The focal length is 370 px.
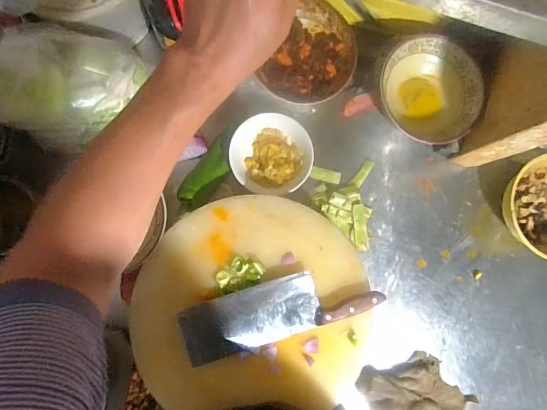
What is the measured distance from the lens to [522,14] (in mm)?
367

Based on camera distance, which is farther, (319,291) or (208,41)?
(319,291)

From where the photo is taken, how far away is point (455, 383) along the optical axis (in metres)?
0.73

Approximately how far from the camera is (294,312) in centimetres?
62.5

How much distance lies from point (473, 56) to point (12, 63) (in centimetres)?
71.8

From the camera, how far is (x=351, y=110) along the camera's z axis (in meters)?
0.73

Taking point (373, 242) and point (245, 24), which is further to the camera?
point (373, 242)

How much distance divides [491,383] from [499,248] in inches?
10.63

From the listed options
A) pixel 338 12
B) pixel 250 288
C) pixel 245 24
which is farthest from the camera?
pixel 338 12

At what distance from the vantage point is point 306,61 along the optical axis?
68.3 centimetres

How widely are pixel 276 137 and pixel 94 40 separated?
0.33 m

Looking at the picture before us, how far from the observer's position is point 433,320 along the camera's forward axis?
0.73m

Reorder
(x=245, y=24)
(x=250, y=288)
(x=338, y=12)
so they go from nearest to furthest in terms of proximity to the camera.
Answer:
(x=245, y=24) < (x=250, y=288) < (x=338, y=12)

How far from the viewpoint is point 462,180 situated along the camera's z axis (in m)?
0.76

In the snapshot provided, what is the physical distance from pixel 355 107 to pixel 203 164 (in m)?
0.31

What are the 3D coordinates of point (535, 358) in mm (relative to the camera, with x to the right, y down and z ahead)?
(536, 313, 762)

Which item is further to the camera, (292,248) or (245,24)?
(292,248)

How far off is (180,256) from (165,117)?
0.33 m

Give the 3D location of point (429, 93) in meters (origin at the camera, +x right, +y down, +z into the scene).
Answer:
(0.296, -0.211, 0.710)

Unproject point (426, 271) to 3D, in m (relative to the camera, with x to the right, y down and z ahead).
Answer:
(0.300, 0.131, 0.731)

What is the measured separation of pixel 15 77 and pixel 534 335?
1012 mm

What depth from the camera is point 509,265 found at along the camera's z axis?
0.76 metres

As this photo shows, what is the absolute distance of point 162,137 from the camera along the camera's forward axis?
33.2cm
